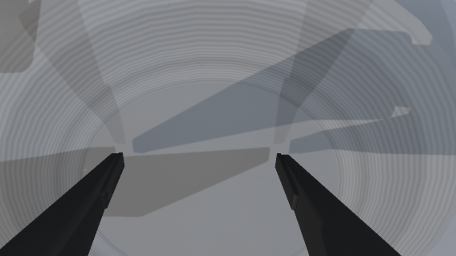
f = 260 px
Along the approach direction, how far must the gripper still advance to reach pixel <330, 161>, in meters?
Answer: 0.006 m.
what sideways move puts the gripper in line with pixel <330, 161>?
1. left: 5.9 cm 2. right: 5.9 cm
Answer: 2
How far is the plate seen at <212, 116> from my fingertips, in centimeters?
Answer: 1.9 cm.
